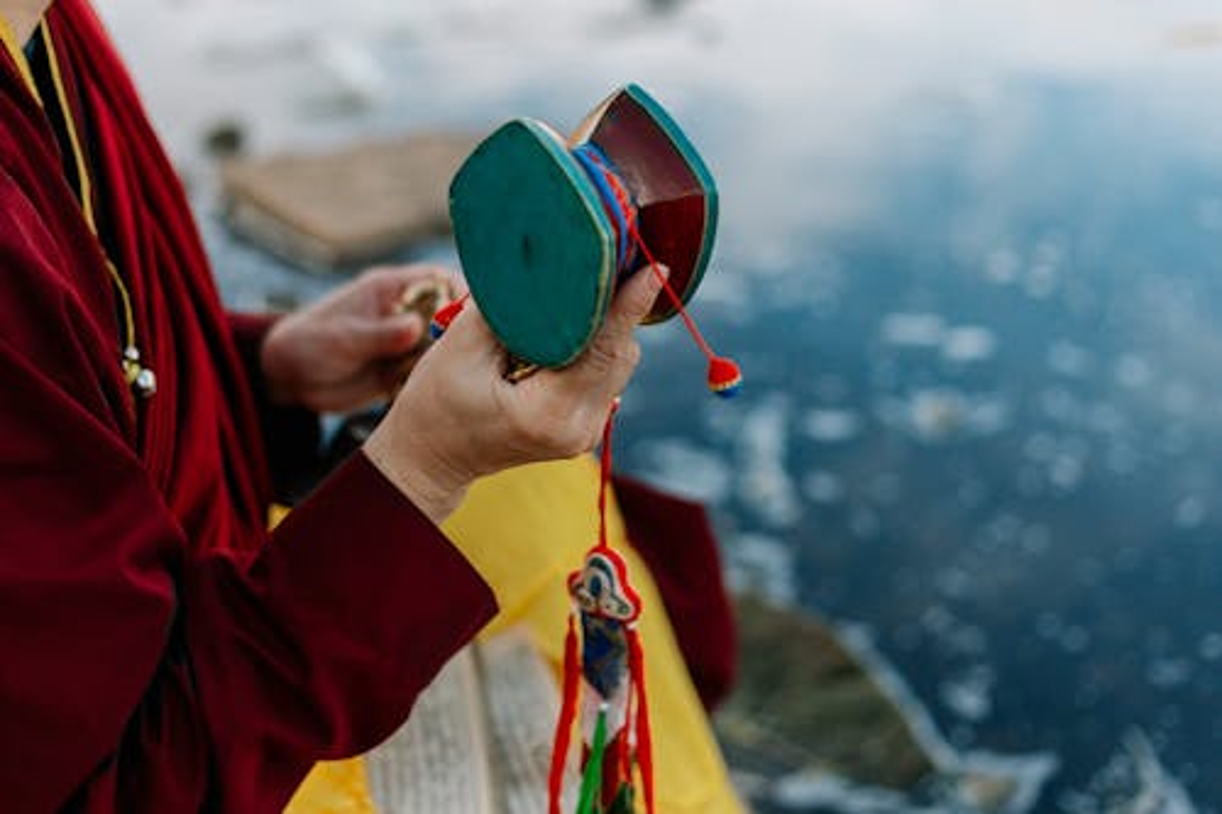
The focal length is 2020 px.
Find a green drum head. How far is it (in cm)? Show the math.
Pixel: (534, 243)
Endpoints: (504, 125), (560, 365)
Span in the image = sqrt((560 - 504)^2 + (365 - 125)^2) = 246 px
True span ≈ 12.5 cm
Depth = focal length * true span / span in the image = 2020 * 12.5 / 246 = 102.6 cm
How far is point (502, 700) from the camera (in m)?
1.404
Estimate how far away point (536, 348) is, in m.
1.039
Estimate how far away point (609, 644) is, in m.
1.227
